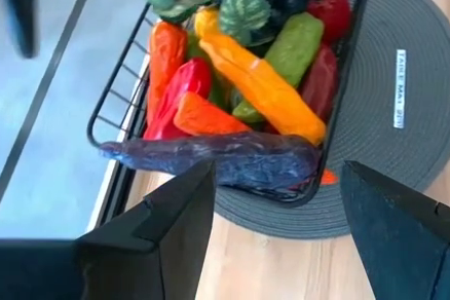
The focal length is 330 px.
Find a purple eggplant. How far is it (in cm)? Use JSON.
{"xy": [268, 161], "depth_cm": 22.9}
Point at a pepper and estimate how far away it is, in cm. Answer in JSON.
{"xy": [270, 95], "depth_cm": 26.1}
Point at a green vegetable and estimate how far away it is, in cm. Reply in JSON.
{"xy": [244, 16], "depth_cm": 27.6}
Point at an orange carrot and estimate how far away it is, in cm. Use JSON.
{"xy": [200, 118], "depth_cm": 26.5}
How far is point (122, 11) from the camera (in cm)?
173.8
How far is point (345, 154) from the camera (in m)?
0.360
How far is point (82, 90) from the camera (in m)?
1.599
